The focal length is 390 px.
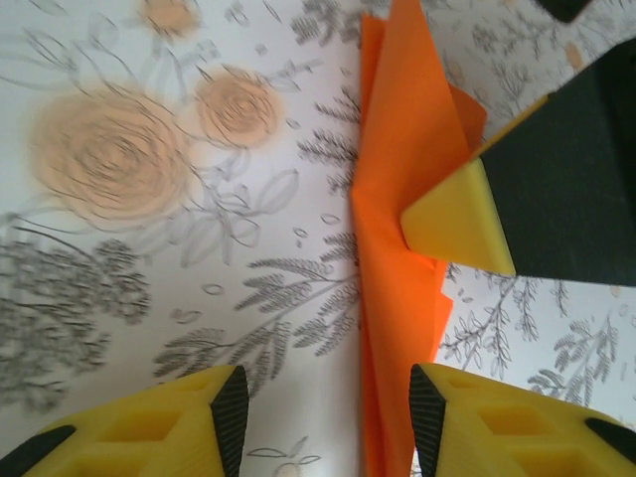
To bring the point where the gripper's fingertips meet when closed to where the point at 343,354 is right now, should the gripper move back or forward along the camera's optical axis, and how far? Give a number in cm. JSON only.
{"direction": "forward", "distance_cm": 3.4}

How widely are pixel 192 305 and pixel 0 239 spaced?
4.8 centimetres

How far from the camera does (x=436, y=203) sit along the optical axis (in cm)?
12.0

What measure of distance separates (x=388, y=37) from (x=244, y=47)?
0.175 feet

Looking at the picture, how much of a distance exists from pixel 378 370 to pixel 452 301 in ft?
0.158

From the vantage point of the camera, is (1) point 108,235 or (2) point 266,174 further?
(2) point 266,174

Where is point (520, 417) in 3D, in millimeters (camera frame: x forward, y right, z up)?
(69, 36, -32)

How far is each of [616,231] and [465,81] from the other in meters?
0.128

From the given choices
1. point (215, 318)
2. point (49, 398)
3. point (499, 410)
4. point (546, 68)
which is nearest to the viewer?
point (499, 410)

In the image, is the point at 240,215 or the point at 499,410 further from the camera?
the point at 240,215

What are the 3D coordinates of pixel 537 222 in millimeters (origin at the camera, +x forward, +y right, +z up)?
(101, 57, 4)

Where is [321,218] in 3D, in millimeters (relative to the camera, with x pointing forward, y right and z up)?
(137, 0, 7)

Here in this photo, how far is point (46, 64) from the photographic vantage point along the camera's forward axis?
0.106 m

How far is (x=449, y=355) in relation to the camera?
14.9 cm

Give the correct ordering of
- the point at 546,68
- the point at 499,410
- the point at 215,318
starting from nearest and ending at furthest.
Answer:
1. the point at 499,410
2. the point at 215,318
3. the point at 546,68

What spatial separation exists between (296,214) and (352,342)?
47 millimetres

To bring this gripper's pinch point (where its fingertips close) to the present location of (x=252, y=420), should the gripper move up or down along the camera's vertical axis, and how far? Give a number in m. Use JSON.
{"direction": "down", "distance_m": 0.018}

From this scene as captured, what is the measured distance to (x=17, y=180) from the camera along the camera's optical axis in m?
0.097

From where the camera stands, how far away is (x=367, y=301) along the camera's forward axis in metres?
0.132

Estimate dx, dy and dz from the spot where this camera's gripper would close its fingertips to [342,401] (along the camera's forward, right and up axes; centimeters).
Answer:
(3.1, 0.5, -1.8)

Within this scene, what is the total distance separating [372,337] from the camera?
0.427 feet

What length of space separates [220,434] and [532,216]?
91 millimetres

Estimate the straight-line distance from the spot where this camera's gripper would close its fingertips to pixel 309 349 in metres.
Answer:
0.030

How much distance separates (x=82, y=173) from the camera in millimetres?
104

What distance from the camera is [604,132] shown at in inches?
3.58

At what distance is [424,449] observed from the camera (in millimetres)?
83
